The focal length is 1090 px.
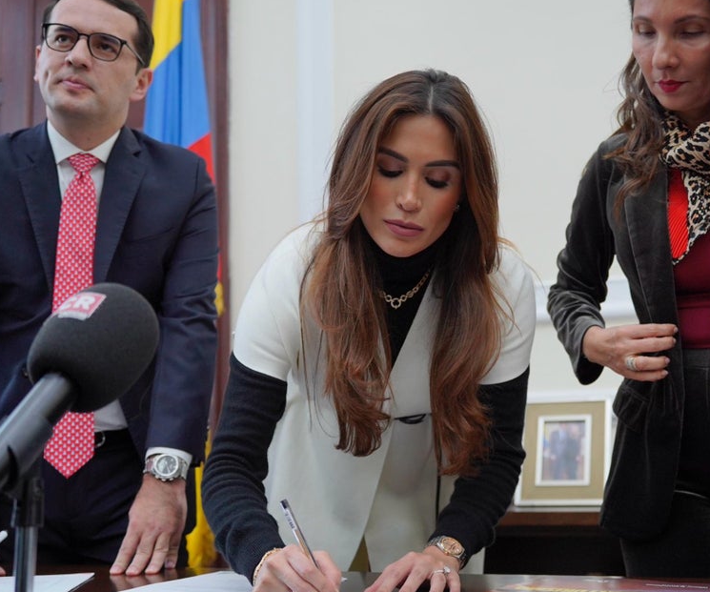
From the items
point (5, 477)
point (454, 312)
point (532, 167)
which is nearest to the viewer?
point (5, 477)

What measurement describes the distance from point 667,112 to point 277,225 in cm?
242

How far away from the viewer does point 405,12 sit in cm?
394

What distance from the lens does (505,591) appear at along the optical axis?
140 centimetres

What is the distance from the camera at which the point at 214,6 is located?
416 cm

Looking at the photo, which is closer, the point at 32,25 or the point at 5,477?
the point at 5,477

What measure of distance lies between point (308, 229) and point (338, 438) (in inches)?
14.2

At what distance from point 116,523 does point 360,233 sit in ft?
2.32

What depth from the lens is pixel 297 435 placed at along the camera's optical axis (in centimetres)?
181

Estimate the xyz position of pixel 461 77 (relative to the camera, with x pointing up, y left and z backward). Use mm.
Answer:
(757, -370, -3785)

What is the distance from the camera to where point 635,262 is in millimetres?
1749

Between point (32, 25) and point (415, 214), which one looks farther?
point (32, 25)

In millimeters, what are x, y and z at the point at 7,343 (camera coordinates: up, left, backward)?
(-87, 637, -2019)

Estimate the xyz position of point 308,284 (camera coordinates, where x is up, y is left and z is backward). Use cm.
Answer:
(2, 7, -174)

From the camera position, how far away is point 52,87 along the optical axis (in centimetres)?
215

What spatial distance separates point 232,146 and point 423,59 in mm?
811

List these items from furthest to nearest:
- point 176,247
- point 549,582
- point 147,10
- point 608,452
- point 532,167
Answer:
point 147,10, point 532,167, point 608,452, point 176,247, point 549,582

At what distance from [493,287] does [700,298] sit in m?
0.33

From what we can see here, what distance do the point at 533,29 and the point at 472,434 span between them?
237 cm

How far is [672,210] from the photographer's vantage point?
1.74 meters

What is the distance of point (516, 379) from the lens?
5.82 ft

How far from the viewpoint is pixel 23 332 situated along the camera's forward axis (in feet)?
6.61

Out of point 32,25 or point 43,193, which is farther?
point 32,25
